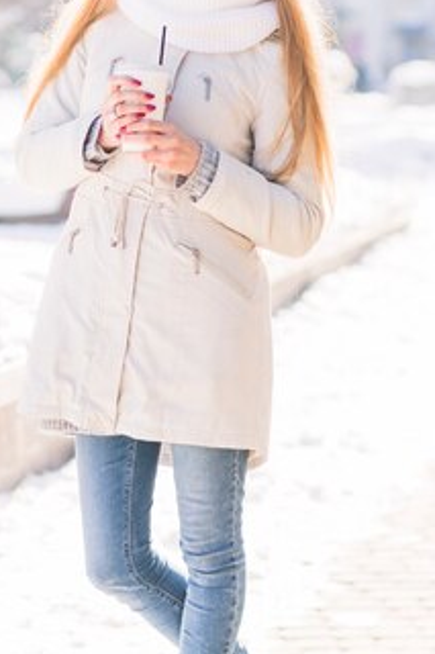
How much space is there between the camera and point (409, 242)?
721 inches

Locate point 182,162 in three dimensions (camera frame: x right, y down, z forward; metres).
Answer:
(-0.06, -0.28, 4.41)

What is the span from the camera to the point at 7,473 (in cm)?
841

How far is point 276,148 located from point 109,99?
1.28 ft

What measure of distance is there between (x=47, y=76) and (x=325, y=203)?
568mm

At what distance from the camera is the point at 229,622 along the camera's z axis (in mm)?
4674

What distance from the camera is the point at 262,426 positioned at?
4.61 metres

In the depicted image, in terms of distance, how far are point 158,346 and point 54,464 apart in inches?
179

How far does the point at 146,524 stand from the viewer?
15.4ft

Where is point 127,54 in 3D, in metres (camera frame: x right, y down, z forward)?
(-0.16, -0.49, 4.64)

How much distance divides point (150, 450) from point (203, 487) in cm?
14

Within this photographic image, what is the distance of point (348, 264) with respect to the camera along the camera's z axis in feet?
53.1

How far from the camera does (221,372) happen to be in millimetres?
4558

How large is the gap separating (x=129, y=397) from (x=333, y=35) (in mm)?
902

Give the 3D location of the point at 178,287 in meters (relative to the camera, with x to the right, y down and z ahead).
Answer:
(-0.07, -0.07, 4.56)

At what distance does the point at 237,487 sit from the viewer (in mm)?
4644

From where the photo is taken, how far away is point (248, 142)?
466 centimetres

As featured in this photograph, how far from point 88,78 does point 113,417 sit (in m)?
0.63
